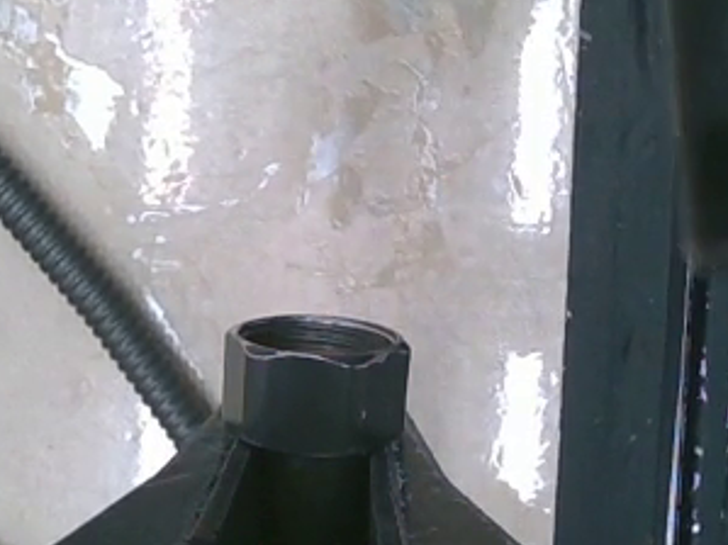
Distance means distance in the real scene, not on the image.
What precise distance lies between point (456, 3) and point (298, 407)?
0.610 ft

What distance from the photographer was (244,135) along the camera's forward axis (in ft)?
0.898

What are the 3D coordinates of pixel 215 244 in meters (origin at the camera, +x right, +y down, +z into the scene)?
(-0.043, -0.008, 0.277)

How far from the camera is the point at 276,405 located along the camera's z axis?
0.379 feet

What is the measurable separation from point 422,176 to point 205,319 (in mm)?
76

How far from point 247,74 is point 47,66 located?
2.24 inches

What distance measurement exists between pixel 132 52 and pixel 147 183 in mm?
38

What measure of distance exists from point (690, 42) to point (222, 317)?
197 millimetres

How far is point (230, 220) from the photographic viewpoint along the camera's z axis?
276 mm

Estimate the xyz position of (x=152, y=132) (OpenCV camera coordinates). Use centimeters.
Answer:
(-6.1, -4.0, 27.3)

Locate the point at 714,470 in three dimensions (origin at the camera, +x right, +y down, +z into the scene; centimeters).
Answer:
(10.5, 6.0, 28.4)

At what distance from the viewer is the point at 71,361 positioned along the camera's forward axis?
0.279m

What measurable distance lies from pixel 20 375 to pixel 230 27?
4.66 inches

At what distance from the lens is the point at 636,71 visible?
0.276m

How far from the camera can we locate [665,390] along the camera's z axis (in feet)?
0.934

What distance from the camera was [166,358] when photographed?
0.907 ft

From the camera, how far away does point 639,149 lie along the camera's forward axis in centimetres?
27.8

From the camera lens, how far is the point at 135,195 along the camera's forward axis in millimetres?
275
